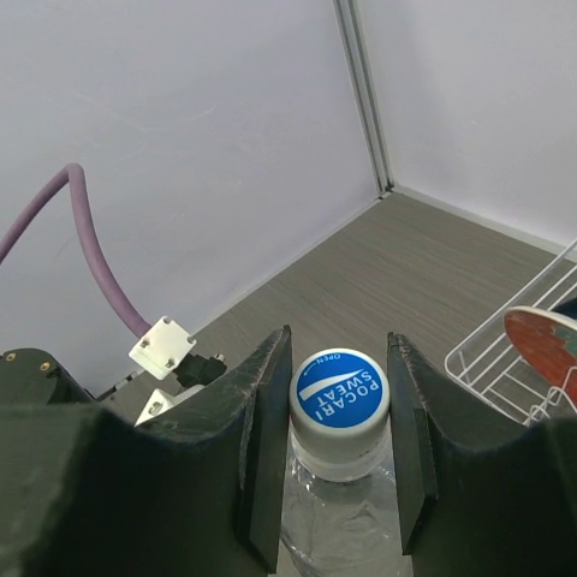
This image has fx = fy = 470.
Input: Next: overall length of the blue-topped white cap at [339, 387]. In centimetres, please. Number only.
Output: 4.1
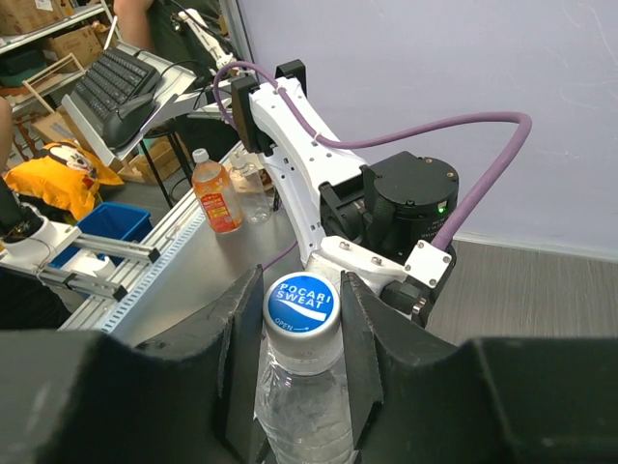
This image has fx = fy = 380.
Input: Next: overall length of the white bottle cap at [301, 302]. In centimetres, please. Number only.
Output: 3.9
